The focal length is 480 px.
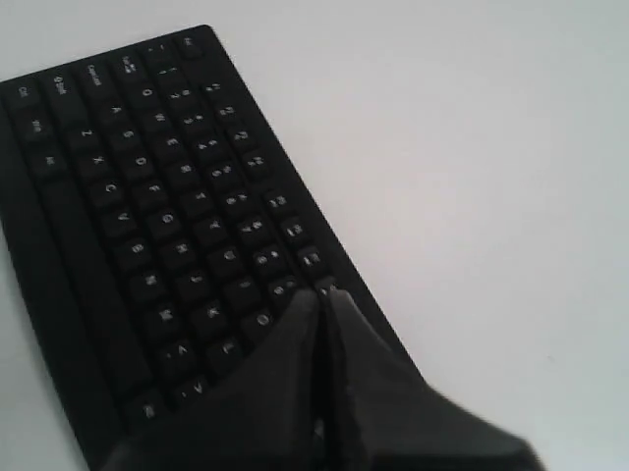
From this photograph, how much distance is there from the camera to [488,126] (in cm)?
33.6

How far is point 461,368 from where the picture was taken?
25.9cm

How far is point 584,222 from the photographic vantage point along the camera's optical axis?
30.1 centimetres

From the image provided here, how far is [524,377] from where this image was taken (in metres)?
0.259

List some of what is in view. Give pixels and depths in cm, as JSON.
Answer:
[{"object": "keyboard", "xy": [148, 196], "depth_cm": 25.6}]

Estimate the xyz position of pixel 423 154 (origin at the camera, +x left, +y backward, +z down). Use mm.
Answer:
(-72, -321, -41)

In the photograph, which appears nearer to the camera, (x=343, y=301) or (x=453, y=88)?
(x=343, y=301)

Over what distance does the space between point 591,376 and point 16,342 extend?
0.294 meters

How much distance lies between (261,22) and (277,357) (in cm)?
31.5

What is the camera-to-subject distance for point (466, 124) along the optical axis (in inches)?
13.22

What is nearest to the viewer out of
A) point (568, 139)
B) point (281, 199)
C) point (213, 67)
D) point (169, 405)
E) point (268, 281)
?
point (169, 405)

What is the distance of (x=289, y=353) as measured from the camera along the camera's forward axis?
0.085 metres

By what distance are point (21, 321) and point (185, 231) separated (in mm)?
88

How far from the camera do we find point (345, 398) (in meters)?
0.069

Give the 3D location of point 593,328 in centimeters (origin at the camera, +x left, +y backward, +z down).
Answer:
(-15.5, -27.2, 6.2)

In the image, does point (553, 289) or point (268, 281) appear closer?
point (268, 281)

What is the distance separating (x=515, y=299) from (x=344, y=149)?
0.136m

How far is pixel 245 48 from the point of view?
338 mm
